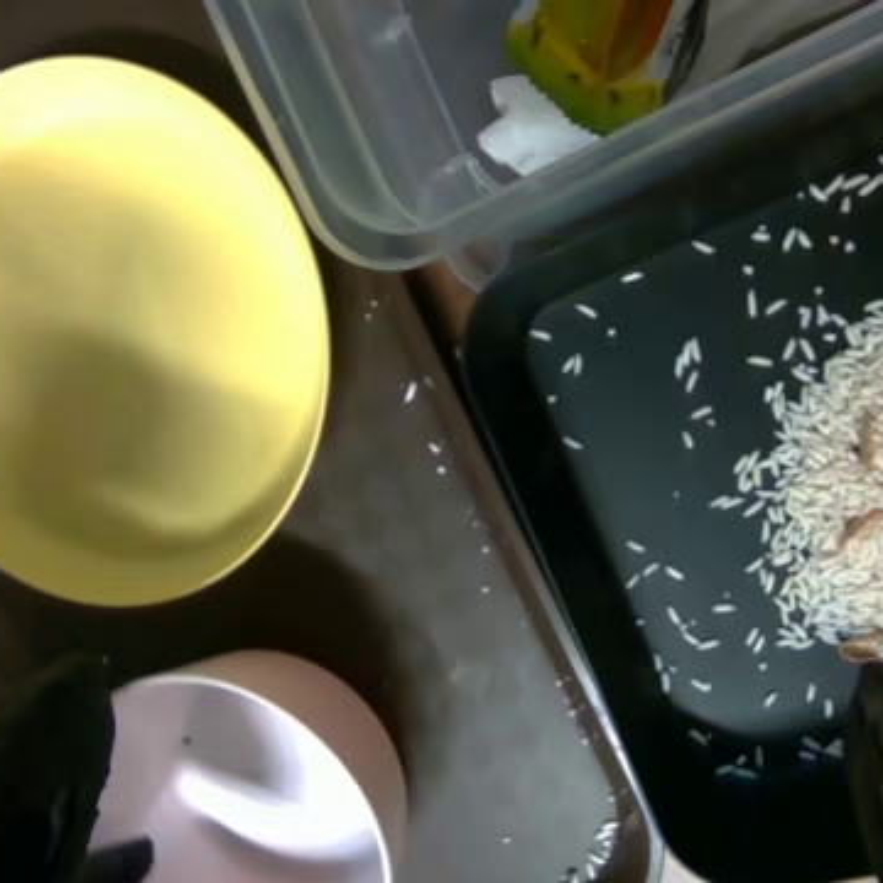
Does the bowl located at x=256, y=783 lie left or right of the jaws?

Left.

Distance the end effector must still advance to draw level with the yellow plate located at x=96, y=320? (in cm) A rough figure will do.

About 21 cm.

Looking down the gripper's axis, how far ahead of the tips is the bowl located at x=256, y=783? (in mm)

About 141 mm.

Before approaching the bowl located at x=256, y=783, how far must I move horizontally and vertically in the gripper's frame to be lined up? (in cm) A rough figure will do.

Left: 8 cm, down: 17 cm.

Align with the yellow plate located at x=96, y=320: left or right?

Left.

